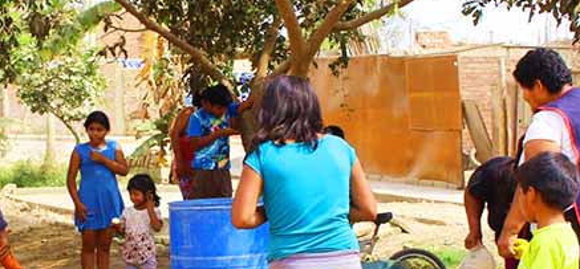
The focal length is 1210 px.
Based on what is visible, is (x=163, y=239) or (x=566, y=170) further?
(x=163, y=239)

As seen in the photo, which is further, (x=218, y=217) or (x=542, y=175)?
(x=218, y=217)

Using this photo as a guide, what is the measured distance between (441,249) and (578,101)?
6.38 meters

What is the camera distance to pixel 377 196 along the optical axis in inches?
700

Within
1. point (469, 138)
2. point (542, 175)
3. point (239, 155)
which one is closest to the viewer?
point (542, 175)

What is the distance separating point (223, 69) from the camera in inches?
478

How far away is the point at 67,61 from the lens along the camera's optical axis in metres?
21.8

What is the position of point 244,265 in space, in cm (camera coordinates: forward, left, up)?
(683, 26, -75)

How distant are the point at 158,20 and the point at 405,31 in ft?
70.7

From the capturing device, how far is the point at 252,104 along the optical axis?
30.0 ft

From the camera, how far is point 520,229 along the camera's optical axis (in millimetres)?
5615

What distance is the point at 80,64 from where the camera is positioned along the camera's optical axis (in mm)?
21872

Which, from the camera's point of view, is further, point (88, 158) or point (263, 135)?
point (88, 158)

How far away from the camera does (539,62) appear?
552 cm

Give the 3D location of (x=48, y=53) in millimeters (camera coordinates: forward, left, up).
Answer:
(18416, 3711, 1247)

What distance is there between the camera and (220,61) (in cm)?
1184

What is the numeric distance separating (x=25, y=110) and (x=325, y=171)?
3108 cm

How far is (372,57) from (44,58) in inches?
211

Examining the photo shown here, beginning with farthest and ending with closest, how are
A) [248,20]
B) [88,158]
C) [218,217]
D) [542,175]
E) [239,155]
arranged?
[239,155] → [248,20] → [88,158] → [218,217] → [542,175]

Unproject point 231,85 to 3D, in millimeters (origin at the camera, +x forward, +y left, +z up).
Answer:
(10803, 524, 439)

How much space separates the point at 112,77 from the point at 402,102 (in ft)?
40.7

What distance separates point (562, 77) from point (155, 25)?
17.4 feet

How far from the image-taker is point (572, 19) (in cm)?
719
